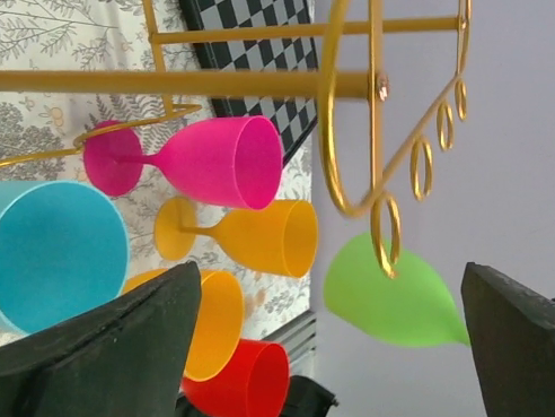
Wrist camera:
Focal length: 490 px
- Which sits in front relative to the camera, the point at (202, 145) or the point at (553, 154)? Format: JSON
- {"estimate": "point at (202, 145)"}
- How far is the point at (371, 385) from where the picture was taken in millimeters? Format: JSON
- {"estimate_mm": 942}
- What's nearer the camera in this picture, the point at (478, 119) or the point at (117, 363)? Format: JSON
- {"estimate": "point at (117, 363)"}
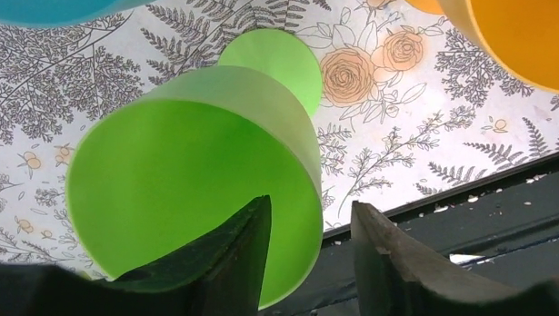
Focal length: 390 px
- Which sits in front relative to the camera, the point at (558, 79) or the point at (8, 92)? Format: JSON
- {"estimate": "point at (558, 79)"}
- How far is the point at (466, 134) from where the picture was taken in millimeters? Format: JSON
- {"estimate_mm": 273}
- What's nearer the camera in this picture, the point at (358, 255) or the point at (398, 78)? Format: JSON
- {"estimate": "point at (358, 255)"}
